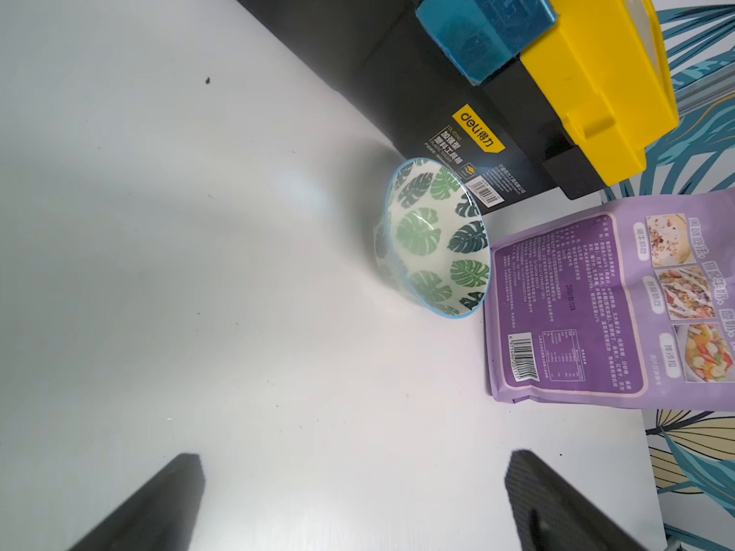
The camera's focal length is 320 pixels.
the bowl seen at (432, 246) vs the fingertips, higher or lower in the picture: higher
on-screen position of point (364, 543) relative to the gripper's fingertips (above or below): below
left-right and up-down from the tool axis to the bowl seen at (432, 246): right 3.0 inches and down 0.9 inches
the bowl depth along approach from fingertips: 9.0 inches
